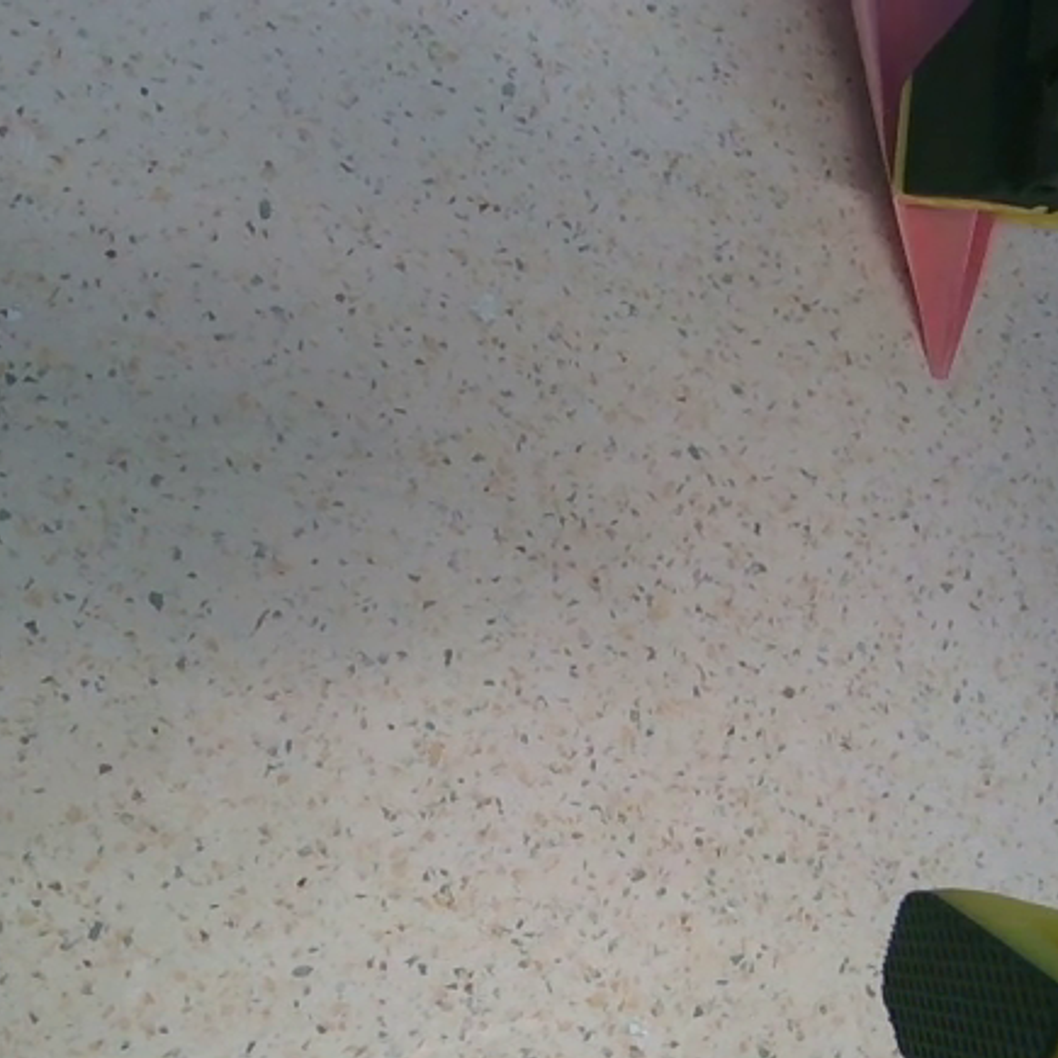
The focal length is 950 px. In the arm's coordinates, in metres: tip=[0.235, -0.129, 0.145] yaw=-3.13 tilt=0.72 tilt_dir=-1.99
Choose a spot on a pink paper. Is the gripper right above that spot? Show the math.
Pink paper: at (944, 242)
Where the gripper would land: (238, 822)
Offset right in the picture ≈ 0.212 m
Offset up in the picture ≈ 0.176 m
Picture right, in the arm's axes = (cos(yaw), sin(yaw)) = (cos(-3.13), sin(-3.13)) = (-1.000, -0.012)
Picture up, in the arm's axes = (-sin(yaw), cos(yaw)) = (0.012, -1.000)
Move = offset right × picture right + offset up × picture up = 0.212 × (-1.000, -0.012) + 0.176 × (0.012, -1.000) = (-0.210, -0.179) m
New position = tip + move = (0.235, -0.129) + (-0.210, -0.179) = (0.025, -0.308) m
Length of the move = √((-0.210)² + (-0.179)²) = 0.276 m
Lined up (within 0.02 m)? 0.276 ≥ 0.02, so no
